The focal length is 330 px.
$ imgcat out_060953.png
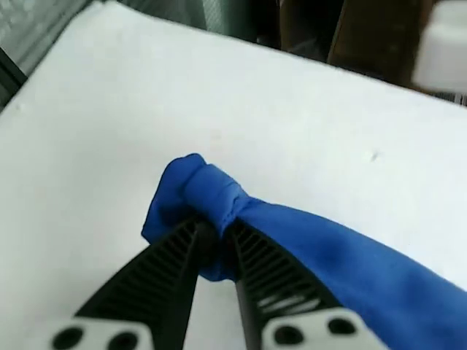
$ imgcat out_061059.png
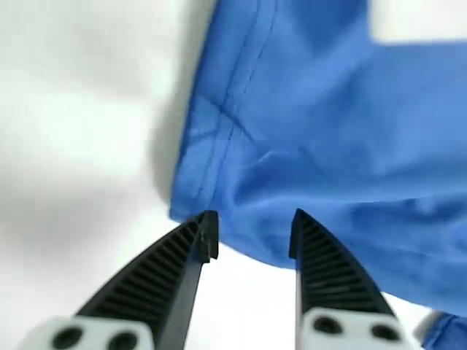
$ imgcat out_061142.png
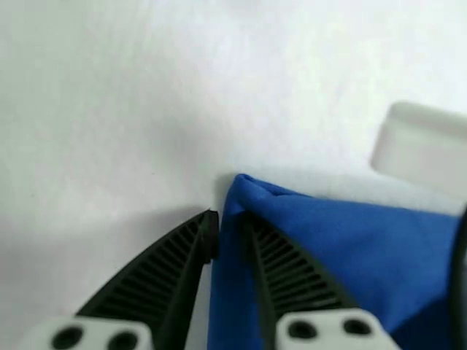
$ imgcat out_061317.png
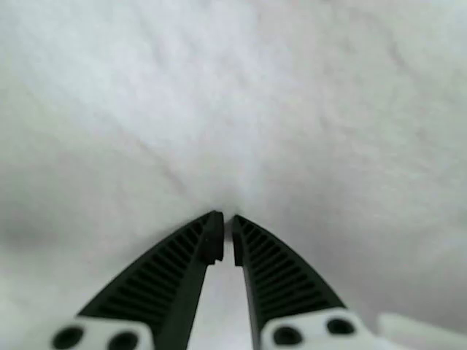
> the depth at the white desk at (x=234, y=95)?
13.8 cm
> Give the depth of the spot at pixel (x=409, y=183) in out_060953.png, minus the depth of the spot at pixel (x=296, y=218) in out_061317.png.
24.3 cm
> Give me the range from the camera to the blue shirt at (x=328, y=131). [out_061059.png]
16.3 cm
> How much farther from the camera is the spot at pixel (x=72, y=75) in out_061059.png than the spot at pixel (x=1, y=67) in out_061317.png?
2.6 cm
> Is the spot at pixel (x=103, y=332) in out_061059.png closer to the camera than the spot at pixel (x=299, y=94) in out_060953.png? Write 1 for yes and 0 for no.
1
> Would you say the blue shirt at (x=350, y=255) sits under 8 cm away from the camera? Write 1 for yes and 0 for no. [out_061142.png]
0
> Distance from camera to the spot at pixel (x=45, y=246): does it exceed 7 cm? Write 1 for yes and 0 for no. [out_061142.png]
1
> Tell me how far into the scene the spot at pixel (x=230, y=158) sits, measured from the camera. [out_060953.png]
42.7 cm
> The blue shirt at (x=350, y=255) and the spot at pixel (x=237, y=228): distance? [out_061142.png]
4.8 cm
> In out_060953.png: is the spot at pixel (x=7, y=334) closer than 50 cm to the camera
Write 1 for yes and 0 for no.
1
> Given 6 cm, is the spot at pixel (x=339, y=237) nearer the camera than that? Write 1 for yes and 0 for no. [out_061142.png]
0
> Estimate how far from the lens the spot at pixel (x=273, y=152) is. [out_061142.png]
12.4 cm
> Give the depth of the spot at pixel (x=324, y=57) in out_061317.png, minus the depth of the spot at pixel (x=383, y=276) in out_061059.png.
-7.0 cm
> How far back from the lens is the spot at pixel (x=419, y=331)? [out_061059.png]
22.6 cm
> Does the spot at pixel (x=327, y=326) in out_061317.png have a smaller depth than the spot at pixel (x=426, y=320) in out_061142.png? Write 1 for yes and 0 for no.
1
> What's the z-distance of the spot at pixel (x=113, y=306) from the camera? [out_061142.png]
8.3 cm
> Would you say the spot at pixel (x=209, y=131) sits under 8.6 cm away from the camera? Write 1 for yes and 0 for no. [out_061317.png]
0
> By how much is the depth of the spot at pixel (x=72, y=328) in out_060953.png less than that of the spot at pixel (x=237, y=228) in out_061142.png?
5.4 cm
